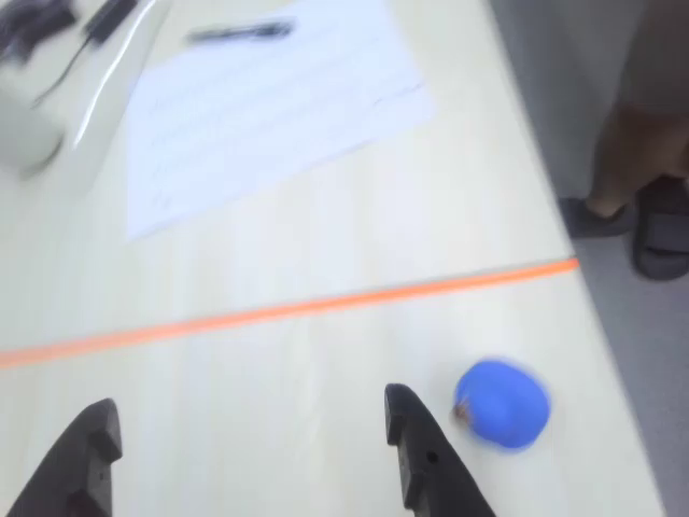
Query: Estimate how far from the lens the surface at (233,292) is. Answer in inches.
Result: around 12.1 inches
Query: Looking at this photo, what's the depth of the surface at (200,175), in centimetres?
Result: around 36.0 centimetres
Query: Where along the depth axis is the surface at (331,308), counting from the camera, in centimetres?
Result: around 27.8 centimetres
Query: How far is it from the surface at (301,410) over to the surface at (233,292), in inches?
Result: around 4.4 inches
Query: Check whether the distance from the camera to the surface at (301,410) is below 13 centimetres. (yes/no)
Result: no
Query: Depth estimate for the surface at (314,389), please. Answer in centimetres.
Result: around 25.8 centimetres
